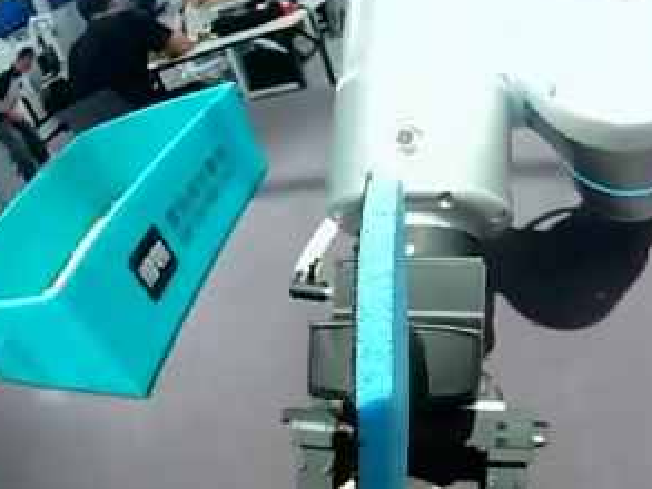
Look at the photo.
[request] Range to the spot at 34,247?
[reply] Around 58.6cm
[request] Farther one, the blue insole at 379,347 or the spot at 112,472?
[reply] The spot at 112,472
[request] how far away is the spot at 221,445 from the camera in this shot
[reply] Around 33.7cm
